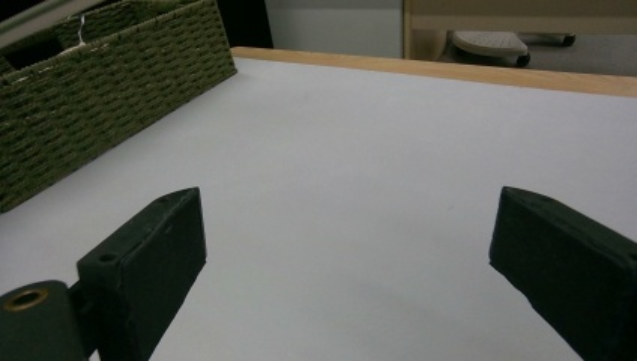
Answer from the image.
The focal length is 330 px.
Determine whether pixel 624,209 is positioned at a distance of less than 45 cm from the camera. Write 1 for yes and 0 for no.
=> 1
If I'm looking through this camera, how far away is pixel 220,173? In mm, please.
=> The camera is 345 mm from pixel 220,173.
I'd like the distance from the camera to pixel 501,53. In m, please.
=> Its depth is about 1.639 m.
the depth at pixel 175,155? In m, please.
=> It's 0.388 m away.
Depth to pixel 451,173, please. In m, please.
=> Estimated at 0.289 m.
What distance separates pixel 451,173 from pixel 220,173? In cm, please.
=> Just about 22.9 cm.
